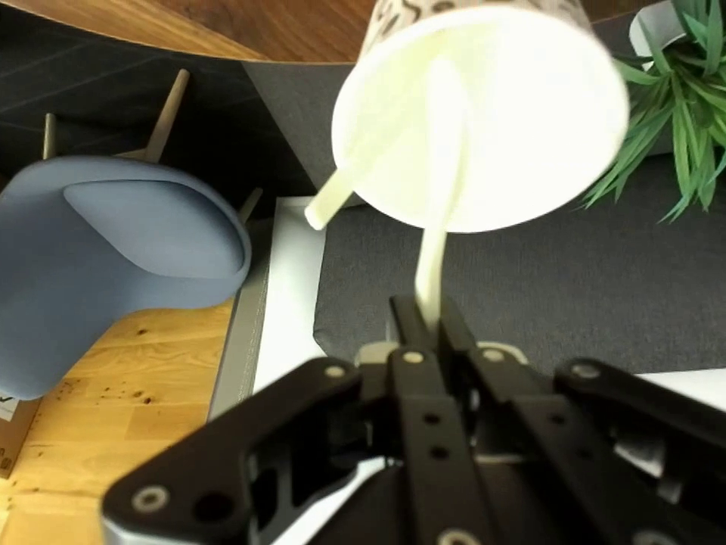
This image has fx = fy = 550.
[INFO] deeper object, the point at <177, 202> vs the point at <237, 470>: the point at <177, 202>
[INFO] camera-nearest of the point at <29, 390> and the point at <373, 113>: the point at <373, 113>
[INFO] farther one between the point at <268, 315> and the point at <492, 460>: the point at <268, 315>
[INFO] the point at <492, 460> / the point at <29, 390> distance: 182 cm
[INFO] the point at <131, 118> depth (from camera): 174 cm
